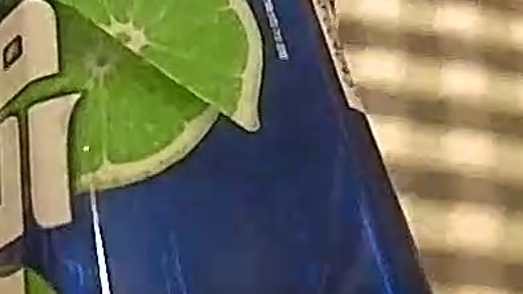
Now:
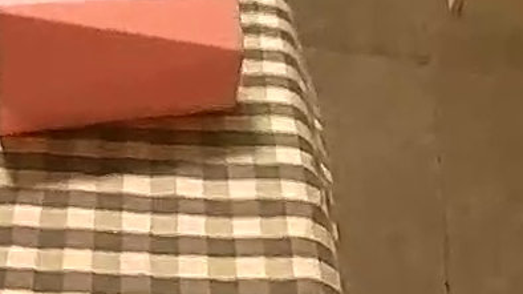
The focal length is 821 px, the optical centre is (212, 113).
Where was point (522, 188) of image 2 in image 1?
out of view
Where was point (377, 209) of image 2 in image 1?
out of view
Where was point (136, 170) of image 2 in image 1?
out of view
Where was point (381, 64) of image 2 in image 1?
out of view
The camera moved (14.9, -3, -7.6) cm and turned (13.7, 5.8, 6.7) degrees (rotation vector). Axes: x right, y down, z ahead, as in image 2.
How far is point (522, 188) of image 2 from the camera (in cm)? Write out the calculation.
In image 1: out of view, so can't triangulate
Estimated depth: about 108.1 cm
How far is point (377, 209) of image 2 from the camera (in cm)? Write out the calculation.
In image 1: out of view, so can't triangulate
Estimated depth: about 103.0 cm
